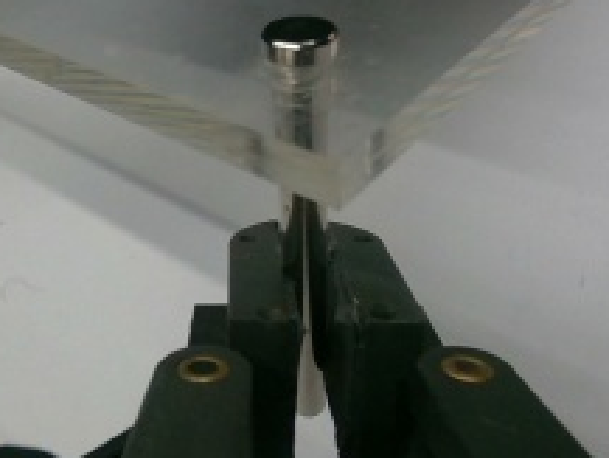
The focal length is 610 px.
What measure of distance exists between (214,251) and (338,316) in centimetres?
10.2

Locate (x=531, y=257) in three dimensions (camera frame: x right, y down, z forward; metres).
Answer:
(0.055, 0.007, 0.155)

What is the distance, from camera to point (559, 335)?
0.142 metres

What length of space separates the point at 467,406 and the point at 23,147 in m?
0.214

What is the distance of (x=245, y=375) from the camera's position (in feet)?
0.222

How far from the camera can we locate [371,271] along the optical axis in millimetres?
86

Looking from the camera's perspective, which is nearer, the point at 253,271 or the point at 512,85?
the point at 253,271

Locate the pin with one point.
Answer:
(310,391)

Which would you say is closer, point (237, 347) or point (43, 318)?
point (237, 347)

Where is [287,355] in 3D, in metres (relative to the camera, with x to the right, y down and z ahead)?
(-0.002, 0.015, 0.074)

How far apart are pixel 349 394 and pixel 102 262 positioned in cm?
12.9

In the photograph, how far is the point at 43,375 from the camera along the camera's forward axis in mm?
162

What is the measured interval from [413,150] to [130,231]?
0.296 ft

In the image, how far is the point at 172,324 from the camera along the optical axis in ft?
0.538

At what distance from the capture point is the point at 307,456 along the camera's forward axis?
0.421 ft

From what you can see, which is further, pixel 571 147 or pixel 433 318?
pixel 571 147

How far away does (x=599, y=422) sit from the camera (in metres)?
0.129

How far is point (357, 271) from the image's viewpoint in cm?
8.6
